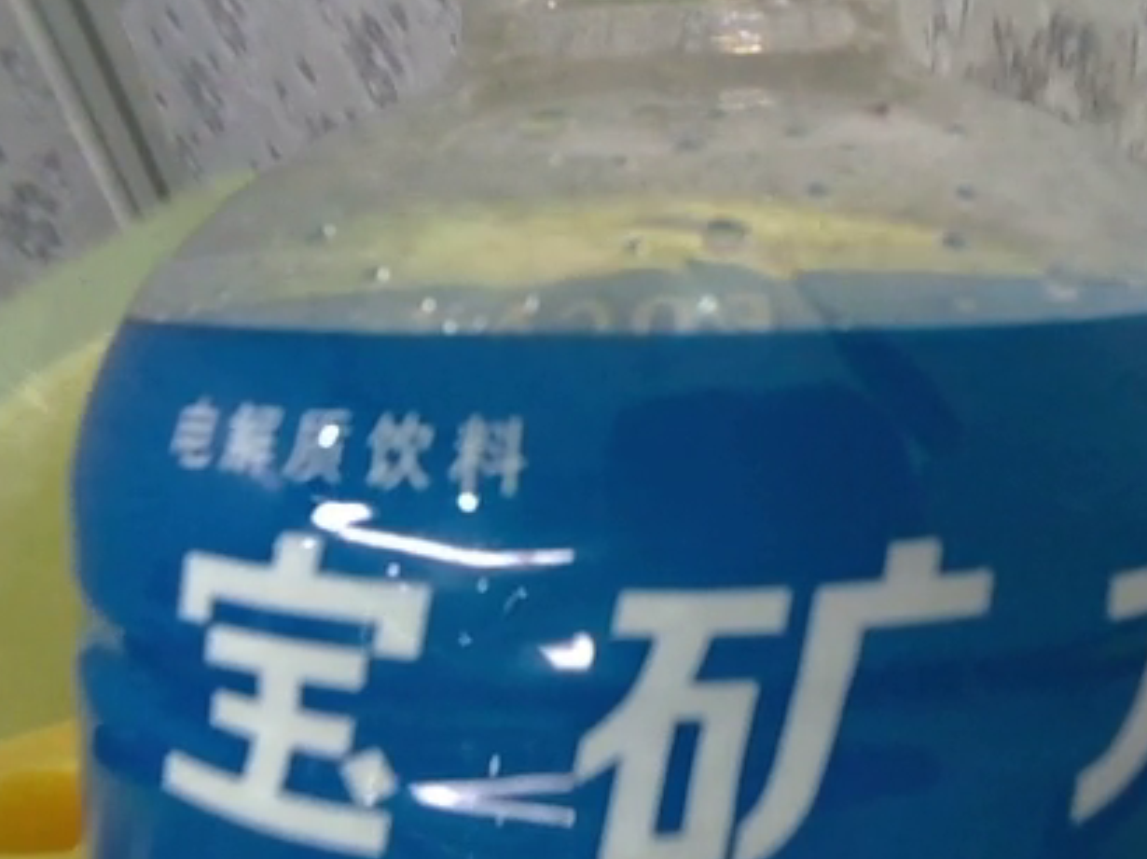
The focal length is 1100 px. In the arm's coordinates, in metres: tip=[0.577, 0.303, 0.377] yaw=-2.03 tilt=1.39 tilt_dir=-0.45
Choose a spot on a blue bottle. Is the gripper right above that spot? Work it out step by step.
Blue bottle: at (692, 491)
Where the gripper would land: (723, 694)
Error right in the image ≈ 0.000 m
Error up in the image ≈ -0.021 m (measured in the arm's xy plane; from this camera angle, the point appears above the landing spot)
Image right, in the arm's axes = (cos(yaw), sin(yaw)) = (cos(-2.03), sin(-2.03)) = (-0.443, -0.896)
Image up, in the arm's axes = (-sin(yaw), cos(yaw)) = (0.896, -0.443)
Move = error right × image right + error up × image up = 0.000 × (-0.443, -0.896) + (-0.021) × (0.896, -0.443) = (-0.019, 0.009) m
Target = tip + move = (0.577, 0.303) + (-0.019, 0.009) = (0.558, 0.312) m
Distance to move = √((-0.019)² + 0.009²) = 0.021 m
Lined up (within 0.02 m)? 0.021 ≥ 0.02, so no
